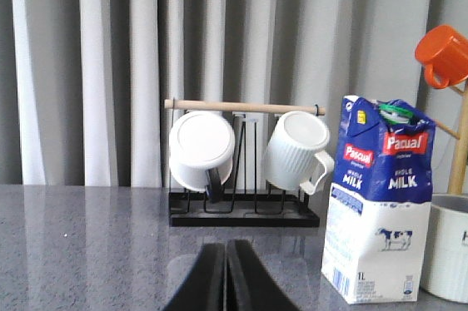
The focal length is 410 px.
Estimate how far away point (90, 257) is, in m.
0.479
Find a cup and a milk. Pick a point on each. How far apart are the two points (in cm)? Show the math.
Cup: pixel (465, 248), depth ≈ 40.9 cm
Milk: pixel (380, 204), depth ≈ 38.1 cm
Difference across the image ≈ 10.5 cm
Depth difference = 40.9 - 38.1 = 2.8 cm
Straight-line distance = sqrt(difference across the image^2 + depth difference^2) = sqrt(10.5^2 + 2.8^2) = 10.9 cm
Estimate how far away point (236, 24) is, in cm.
73.1
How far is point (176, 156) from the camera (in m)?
0.528
